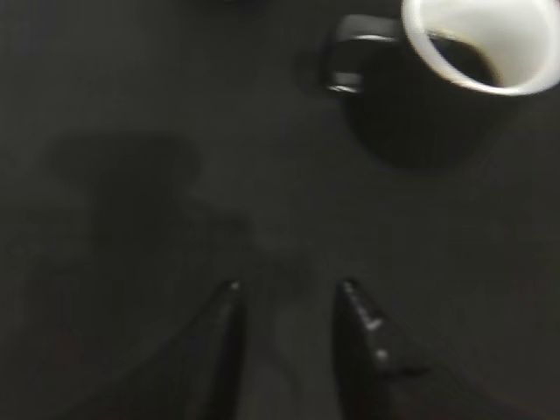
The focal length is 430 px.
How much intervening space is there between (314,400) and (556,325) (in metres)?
0.147

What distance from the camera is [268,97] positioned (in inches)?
10.74

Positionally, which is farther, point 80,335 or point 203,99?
point 203,99

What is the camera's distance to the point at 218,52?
0.912 feet

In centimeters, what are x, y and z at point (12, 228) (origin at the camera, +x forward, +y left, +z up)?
(23.0, 14.1, -1.8)

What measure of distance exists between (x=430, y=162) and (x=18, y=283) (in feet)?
0.784

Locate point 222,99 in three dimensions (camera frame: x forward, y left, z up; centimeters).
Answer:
(26.8, 3.6, 6.0)

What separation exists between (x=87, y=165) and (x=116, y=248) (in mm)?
51

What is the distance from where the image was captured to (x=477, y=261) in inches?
10.08

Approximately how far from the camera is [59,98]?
0.255m

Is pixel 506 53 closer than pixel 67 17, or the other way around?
pixel 506 53

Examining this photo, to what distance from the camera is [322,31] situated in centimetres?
29.4

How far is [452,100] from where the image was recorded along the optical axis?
8.04 inches

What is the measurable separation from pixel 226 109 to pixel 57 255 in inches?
4.91

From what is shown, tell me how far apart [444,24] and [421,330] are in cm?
16.4

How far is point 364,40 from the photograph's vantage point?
8.59 inches

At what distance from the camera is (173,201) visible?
9.62 inches

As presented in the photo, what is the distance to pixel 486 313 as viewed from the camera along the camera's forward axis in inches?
9.72

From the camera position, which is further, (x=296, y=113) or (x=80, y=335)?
(x=296, y=113)

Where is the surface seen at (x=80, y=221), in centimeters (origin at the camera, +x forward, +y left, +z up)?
(23.5, 10.8, -1.4)
